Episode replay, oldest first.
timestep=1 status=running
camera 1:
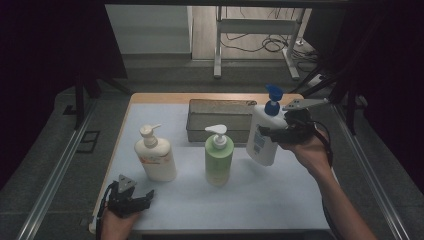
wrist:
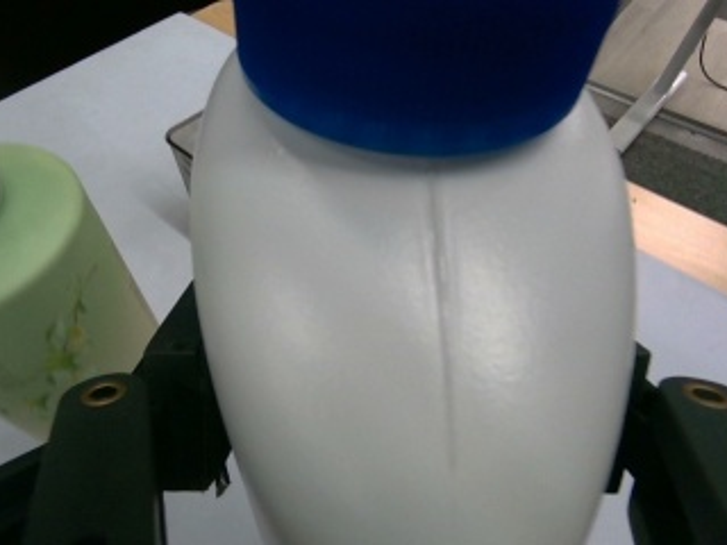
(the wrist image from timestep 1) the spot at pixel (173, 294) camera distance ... 35 centimetres
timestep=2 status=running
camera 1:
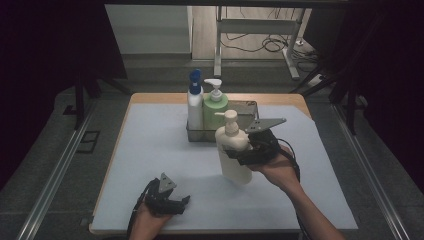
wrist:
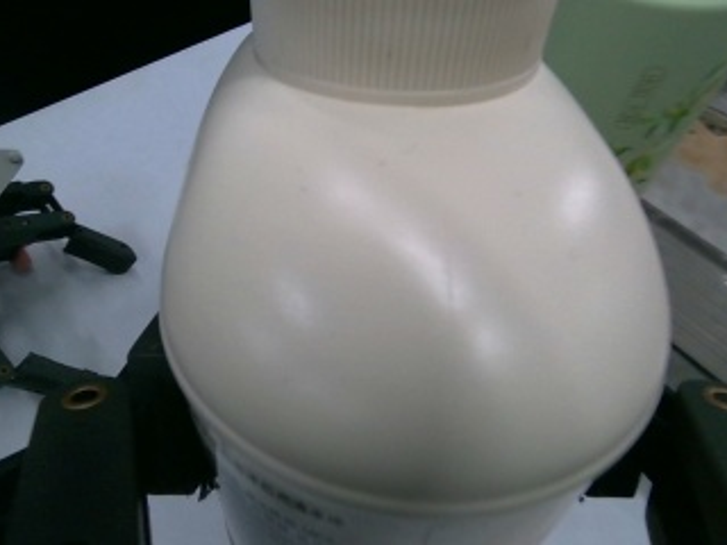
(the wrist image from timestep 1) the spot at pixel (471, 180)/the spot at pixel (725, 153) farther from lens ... the spot at pixel (725, 153)
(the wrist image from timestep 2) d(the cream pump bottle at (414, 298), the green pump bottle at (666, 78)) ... 17 centimetres
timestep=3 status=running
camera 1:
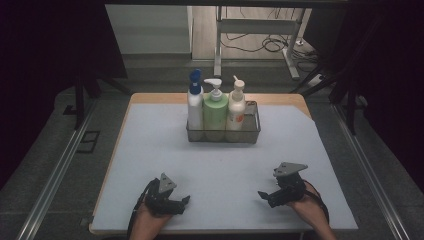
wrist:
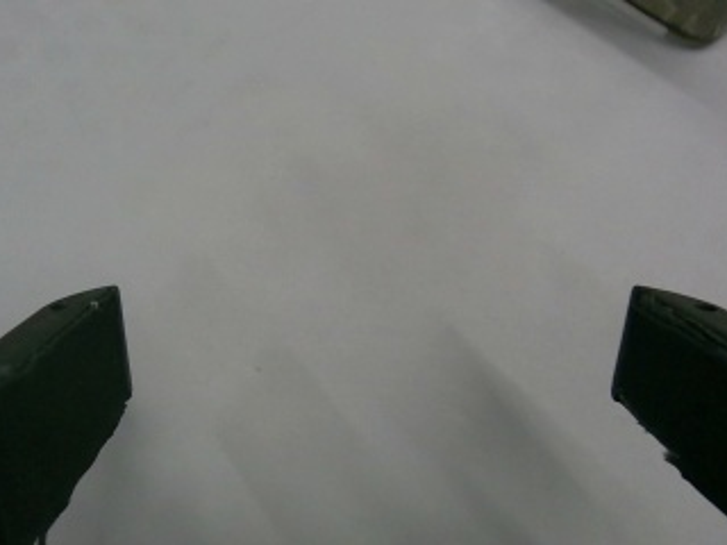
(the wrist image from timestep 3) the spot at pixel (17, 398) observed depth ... 6 centimetres
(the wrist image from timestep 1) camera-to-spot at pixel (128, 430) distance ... 6 centimetres
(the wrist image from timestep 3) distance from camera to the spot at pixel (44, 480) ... 6 centimetres
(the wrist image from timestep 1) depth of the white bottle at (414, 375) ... 6 centimetres
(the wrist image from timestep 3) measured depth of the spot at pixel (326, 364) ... 12 centimetres
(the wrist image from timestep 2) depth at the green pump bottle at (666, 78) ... 18 centimetres
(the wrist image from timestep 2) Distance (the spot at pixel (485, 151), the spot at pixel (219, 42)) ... 48 centimetres
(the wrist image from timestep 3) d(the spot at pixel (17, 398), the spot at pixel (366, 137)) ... 12 centimetres
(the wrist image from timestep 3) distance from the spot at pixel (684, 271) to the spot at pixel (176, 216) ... 15 centimetres
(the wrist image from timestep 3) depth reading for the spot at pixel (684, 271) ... 15 centimetres
